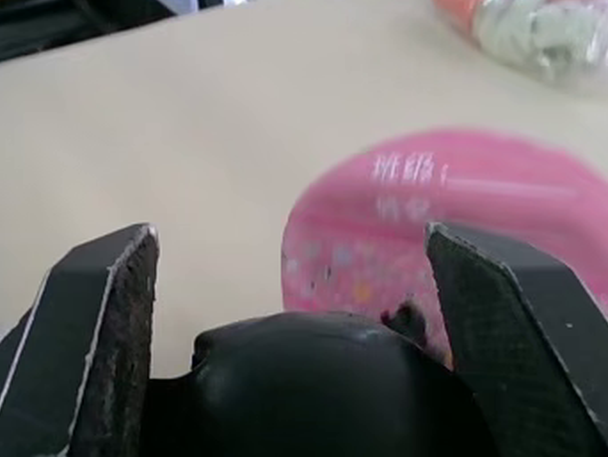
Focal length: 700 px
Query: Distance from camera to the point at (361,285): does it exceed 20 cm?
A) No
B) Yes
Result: B
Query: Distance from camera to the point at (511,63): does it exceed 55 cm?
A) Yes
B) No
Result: A
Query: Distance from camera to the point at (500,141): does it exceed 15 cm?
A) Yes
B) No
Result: A
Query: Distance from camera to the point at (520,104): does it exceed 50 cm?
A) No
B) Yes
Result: B
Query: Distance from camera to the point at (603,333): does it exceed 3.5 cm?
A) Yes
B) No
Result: A
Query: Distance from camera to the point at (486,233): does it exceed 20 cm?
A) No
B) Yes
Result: A
